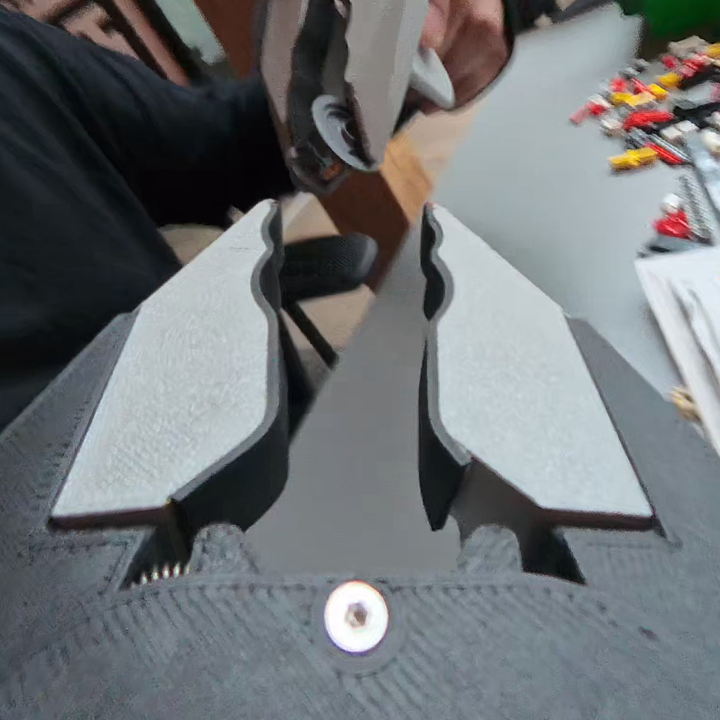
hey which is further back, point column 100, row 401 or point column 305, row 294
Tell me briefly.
Point column 305, row 294 is further.
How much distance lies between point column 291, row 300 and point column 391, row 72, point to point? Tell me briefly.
Looks like 32.0 cm.
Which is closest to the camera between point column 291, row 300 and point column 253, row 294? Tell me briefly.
Looks like point column 253, row 294.
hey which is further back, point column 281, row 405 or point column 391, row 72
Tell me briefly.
Point column 391, row 72 is farther.
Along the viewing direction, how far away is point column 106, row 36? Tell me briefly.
62.9 cm or so.
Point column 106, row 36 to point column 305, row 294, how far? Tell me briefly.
Estimated: 51.4 cm.
